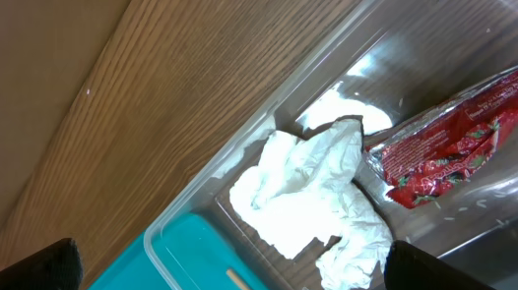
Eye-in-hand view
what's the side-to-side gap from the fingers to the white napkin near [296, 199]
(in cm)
Right: 5.2 centimetres.

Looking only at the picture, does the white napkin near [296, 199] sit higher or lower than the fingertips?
Higher.

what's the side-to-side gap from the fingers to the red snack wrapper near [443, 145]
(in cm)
Right: 14.1 centimetres.

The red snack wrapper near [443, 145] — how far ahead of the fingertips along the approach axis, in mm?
About 120 millimetres.

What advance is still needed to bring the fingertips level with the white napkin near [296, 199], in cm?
About 14.5 centimetres.

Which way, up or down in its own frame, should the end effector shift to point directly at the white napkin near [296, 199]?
Down.

